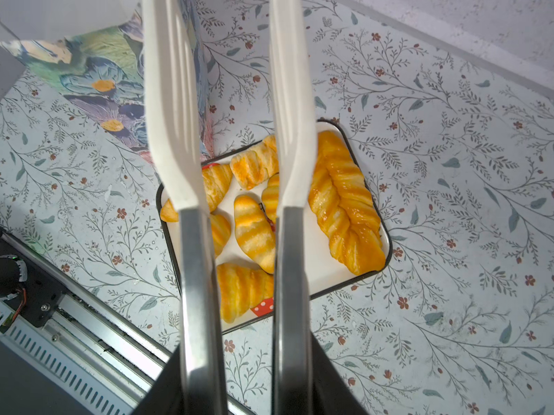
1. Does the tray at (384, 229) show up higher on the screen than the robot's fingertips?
Yep.
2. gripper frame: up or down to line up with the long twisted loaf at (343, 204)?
down
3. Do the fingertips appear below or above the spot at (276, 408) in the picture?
Above.
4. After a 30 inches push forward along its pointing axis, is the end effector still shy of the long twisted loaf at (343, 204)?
Nope.
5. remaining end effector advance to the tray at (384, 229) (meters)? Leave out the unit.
0.258
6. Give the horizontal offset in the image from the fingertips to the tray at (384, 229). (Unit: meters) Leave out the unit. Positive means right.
0.226
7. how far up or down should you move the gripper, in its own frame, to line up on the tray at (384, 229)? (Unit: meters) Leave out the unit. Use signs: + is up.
-0.122
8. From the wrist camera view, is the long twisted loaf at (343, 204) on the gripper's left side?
Nope.
